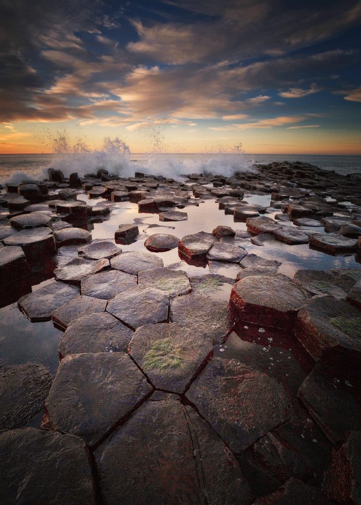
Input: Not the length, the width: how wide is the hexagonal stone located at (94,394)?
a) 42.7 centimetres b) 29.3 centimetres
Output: a) 42.7 centimetres
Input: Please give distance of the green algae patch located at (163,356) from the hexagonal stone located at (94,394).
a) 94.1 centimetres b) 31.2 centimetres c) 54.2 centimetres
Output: b) 31.2 centimetres
